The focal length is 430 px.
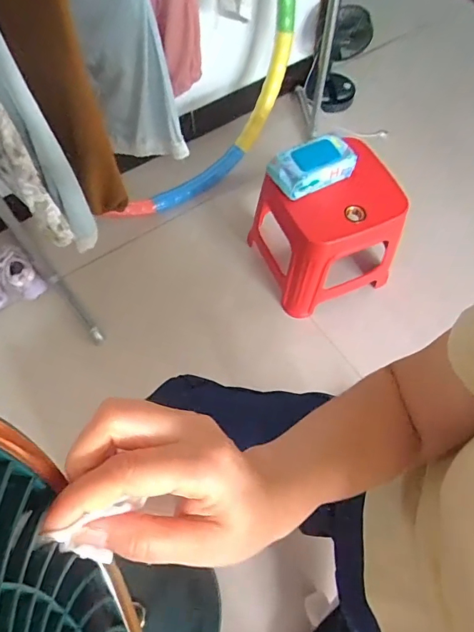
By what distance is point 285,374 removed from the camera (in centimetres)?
138.5

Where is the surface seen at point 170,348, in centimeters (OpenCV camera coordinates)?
(-21.4, 10.5, 140.8)

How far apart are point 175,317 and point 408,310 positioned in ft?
2.253

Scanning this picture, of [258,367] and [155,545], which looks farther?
[258,367]

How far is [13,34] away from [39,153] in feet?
0.510

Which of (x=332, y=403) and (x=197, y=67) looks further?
(x=197, y=67)

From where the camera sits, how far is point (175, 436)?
203 mm

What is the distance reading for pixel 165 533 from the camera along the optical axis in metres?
0.193

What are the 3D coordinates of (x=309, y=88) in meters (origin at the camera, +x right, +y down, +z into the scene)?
(0.232, -0.727, 1.389)

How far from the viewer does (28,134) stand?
61.4cm

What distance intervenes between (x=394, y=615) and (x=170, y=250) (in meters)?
1.033

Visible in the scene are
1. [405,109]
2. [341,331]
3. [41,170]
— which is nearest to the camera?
[41,170]

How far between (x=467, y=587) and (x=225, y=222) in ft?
3.642

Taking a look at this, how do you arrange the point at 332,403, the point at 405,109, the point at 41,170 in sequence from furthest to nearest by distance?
the point at 405,109 > the point at 41,170 > the point at 332,403

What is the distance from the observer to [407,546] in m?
0.399

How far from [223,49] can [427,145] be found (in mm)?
678

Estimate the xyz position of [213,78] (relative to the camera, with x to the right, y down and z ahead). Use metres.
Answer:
(-0.068, -0.699, 1.275)

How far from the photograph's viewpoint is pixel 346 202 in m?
0.926

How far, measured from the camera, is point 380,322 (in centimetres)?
114.4

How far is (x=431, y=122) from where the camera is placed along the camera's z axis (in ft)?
4.299

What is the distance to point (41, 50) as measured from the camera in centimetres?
61.2

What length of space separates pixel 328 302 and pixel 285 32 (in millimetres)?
733

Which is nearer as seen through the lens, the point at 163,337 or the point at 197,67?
the point at 197,67
